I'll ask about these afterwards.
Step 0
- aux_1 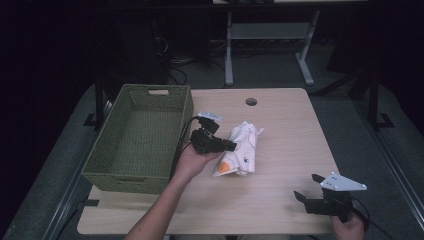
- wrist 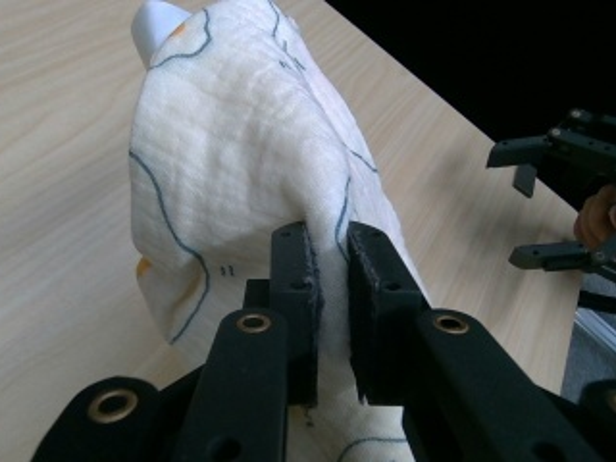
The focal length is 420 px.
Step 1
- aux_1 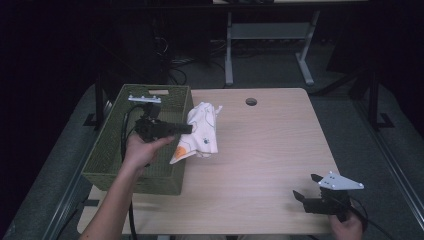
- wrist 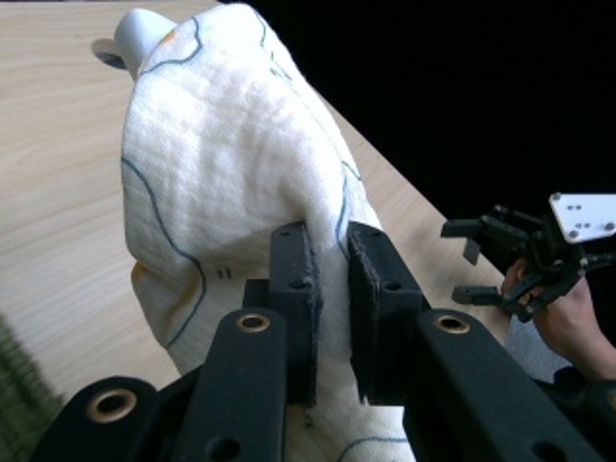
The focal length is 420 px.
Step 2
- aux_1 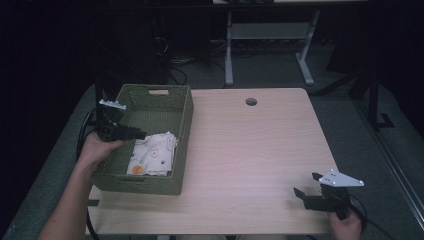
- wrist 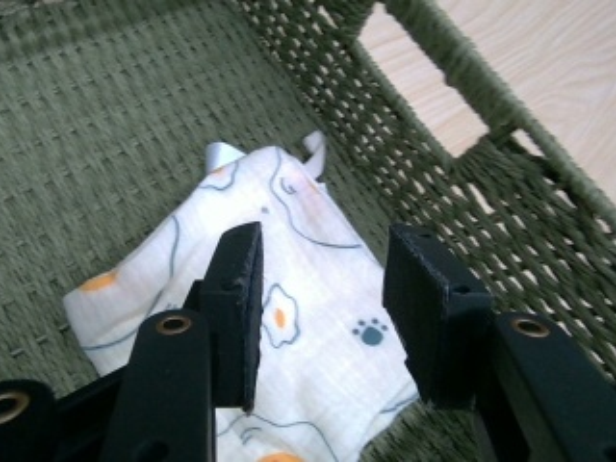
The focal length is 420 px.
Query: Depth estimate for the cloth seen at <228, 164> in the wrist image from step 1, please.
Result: 11.0 cm
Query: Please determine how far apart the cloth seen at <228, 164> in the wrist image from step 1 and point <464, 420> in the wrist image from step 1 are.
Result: 8.1 cm
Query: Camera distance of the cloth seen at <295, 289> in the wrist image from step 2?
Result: 21.5 cm
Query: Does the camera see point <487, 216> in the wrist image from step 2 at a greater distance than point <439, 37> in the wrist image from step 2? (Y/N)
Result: Y
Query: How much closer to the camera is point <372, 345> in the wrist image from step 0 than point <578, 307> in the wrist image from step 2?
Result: 10.7 cm
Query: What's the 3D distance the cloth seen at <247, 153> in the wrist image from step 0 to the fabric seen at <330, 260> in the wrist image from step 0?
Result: 3.7 cm
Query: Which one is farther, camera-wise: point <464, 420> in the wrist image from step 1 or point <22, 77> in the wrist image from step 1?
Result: point <22, 77> in the wrist image from step 1
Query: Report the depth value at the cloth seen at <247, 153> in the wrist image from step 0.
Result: 11.0 cm
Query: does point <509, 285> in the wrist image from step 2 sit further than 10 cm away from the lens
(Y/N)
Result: Y
